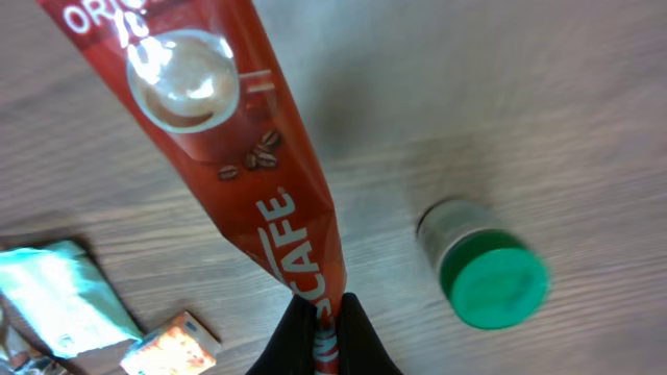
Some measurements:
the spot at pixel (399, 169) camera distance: 275mm
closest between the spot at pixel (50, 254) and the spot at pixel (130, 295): The spot at pixel (50, 254)
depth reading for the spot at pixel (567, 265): 312mm
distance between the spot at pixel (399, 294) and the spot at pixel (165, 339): 218mm
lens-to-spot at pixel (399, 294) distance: 317mm
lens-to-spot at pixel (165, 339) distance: 303mm
